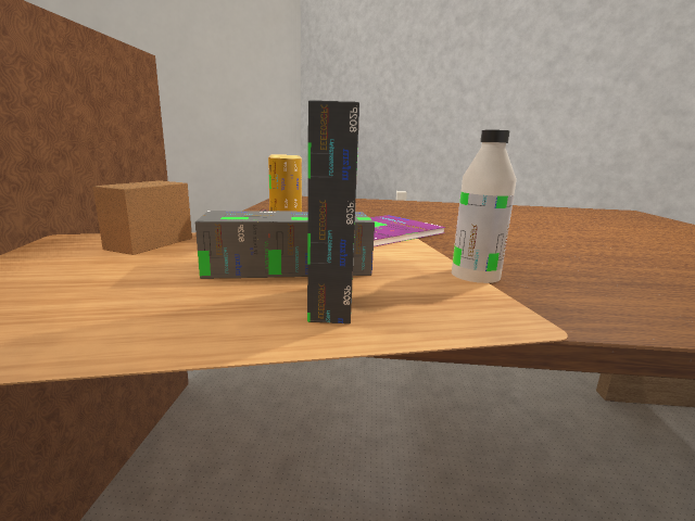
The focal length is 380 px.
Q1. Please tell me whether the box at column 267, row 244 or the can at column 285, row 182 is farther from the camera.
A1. The can

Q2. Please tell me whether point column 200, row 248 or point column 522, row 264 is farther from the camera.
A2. Point column 522, row 264

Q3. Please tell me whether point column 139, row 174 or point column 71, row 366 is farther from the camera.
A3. Point column 139, row 174

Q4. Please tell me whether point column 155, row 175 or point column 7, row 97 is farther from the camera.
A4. Point column 155, row 175

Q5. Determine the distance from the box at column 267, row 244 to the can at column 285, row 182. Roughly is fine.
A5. About 19 cm

